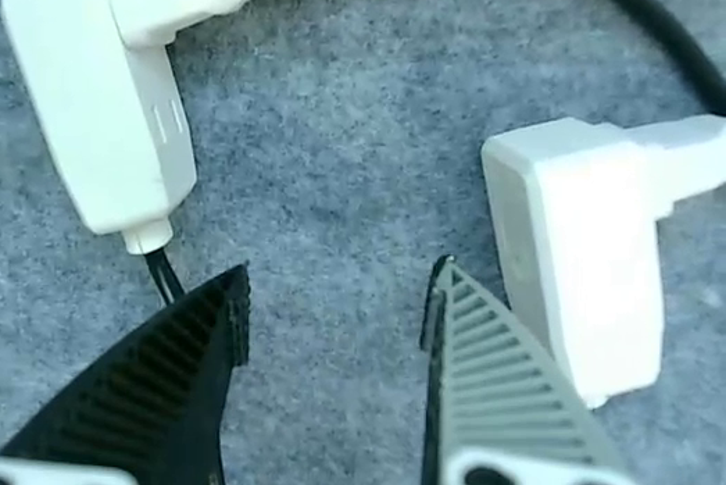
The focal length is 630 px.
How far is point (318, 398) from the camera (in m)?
0.163
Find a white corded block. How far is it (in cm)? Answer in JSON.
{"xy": [579, 191], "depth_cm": 10.9}
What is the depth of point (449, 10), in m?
0.128
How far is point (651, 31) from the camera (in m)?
0.122
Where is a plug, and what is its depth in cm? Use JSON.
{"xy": [89, 31], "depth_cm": 11.4}
